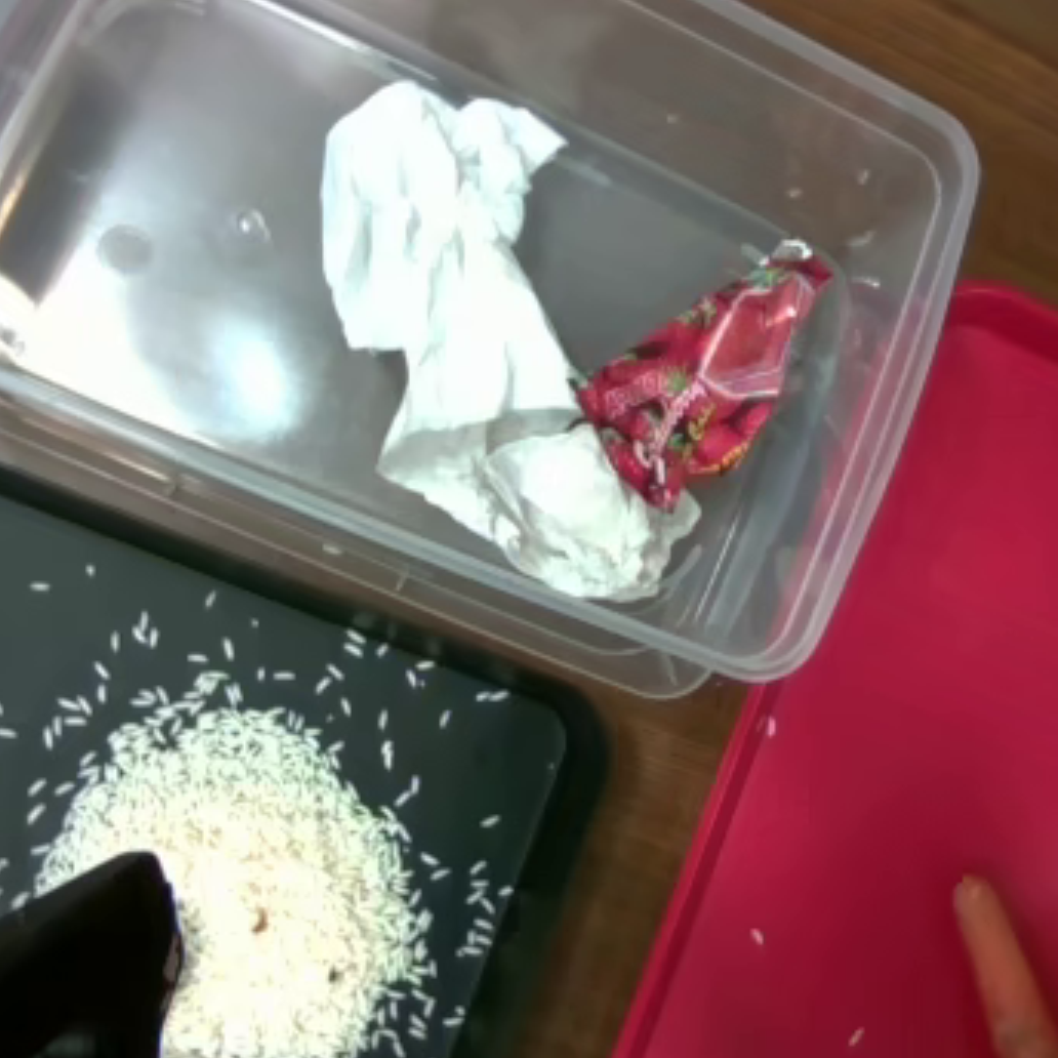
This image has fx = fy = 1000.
Q1. Determine the distance from the red wrapper seen at 678,401 to the white tissue seen at 432,164. Roughly is fine. Spell it out.
A1. Eleven centimetres.

Q2. Teleop here, how wide is the red wrapper so I can set the jaws? Roughly is fine. Spell it out.
A2. Five centimetres.

Q3. Tell me the distance between the camera and the red wrapper. Roughly is fine. Spell it out.
A3. Thirty-five centimetres.

